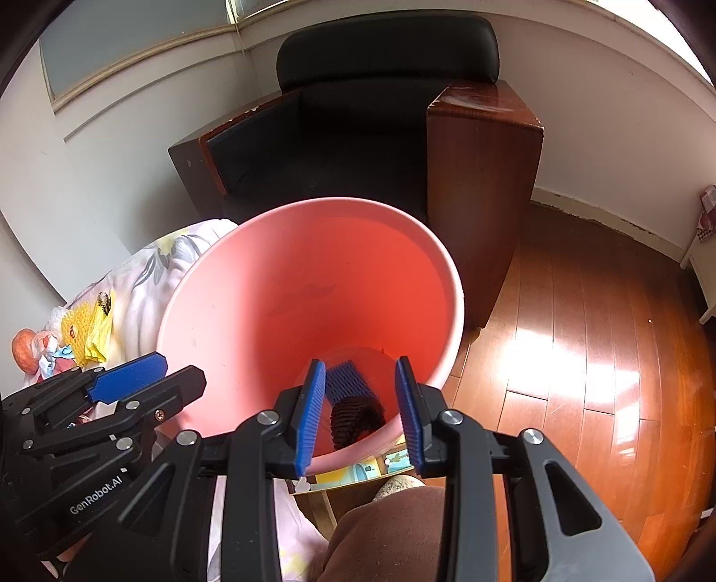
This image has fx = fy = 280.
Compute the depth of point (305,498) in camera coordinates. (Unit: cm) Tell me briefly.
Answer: The estimated depth of point (305,498) from the camera is 38.6 centimeters.
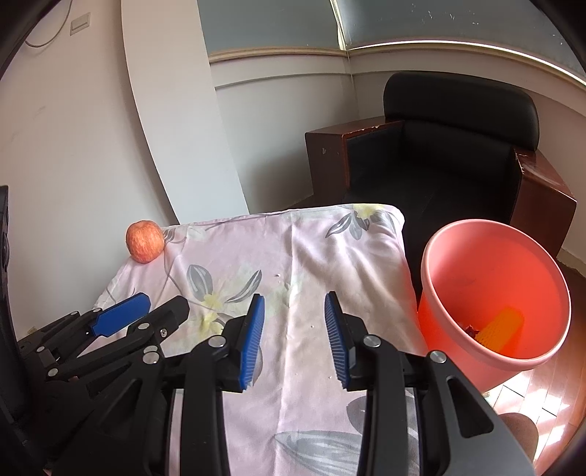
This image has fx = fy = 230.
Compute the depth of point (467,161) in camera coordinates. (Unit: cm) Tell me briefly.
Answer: The estimated depth of point (467,161) from the camera is 67.8 centimeters.
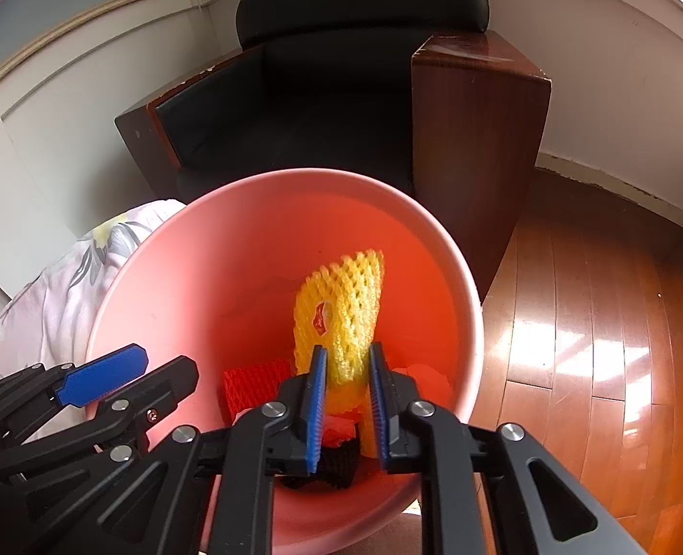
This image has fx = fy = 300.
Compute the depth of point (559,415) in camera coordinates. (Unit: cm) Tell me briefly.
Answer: The estimated depth of point (559,415) from the camera is 46.4 centimeters.
